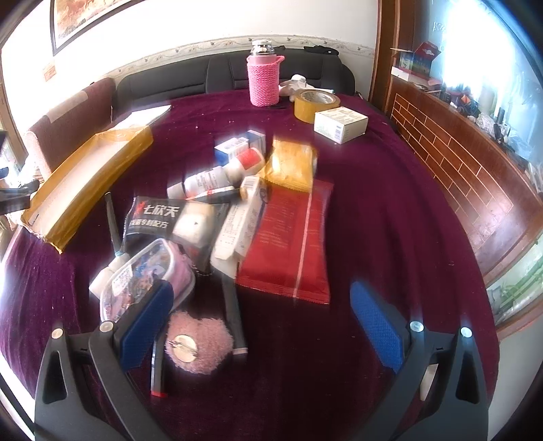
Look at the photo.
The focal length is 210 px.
**What depth would a depth sensor at the camera report for the pink-sleeved bottle near (x=263, y=80)?
[A] 64.2 centimeters
[B] 27.6 centimeters
[C] 42.1 centimeters
[D] 97.9 centimeters**
[C]

**What depth would a depth sensor at the camera report for the white box near (x=339, y=124)?
[A] 63.4 centimeters
[B] 32.6 centimeters**
[B]

**What depth would a depth sensor at the camera report for the tape roll near (x=313, y=103)?
[A] 20.7 centimeters
[B] 11.5 centimeters
[C] 37.4 centimeters**
[C]

**What depth would a depth sensor at the camera report for the spot at (x=310, y=96)?
[A] 41.3 centimeters
[B] 27.3 centimeters**
[A]

**What depth would a depth sensor at the camera report for the black packet near (x=155, y=217)?
[A] 11.0 centimeters
[B] 3.8 centimeters
[C] 18.9 centimeters
[D] 6.4 centimeters**
[C]

**What depth would a depth sensor at the camera report for the desk near (x=389, y=210)?
[A] 2.5 centimeters
[B] 23.8 centimeters
[C] 11.2 centimeters
[D] 5.3 centimeters**
[B]

**Estimate the distance between the camera and the gold packet near (x=291, y=163).
[A] 23.0 centimeters
[B] 13.5 centimeters**
[A]

**I need to know: is the spot at (x=281, y=179) over 9 centimeters from the camera?
[A] Yes
[B] No**
[A]

